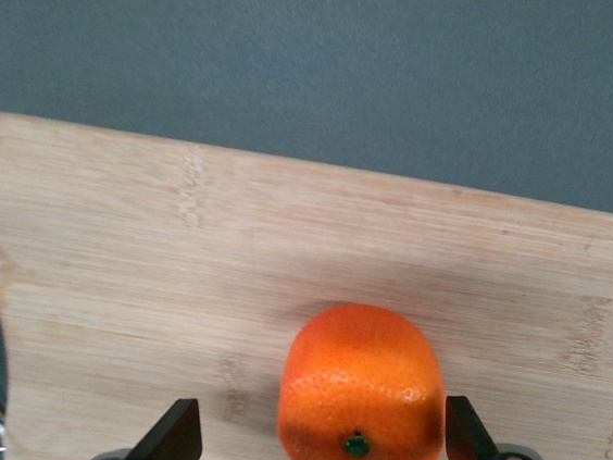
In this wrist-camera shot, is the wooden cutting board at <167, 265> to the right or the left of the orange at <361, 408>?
left
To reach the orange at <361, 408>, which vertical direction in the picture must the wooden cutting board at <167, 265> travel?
down
